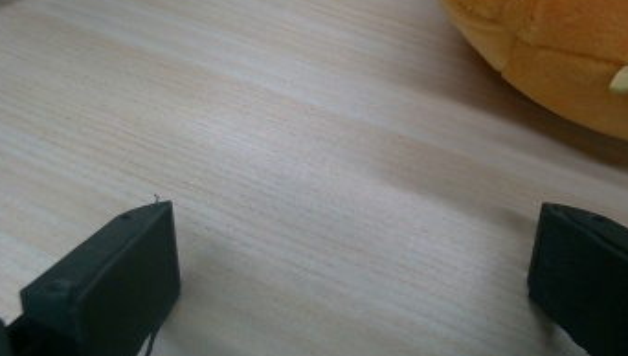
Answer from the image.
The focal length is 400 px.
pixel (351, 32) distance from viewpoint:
5.7 in.
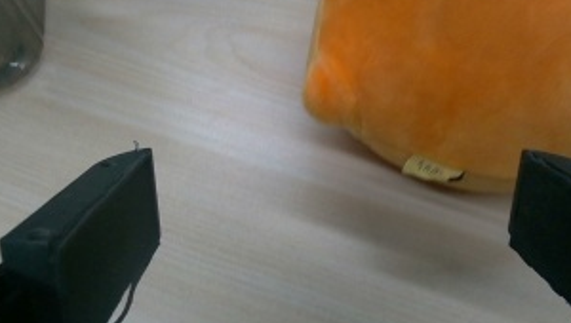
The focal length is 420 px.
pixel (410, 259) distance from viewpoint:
6.7 in.
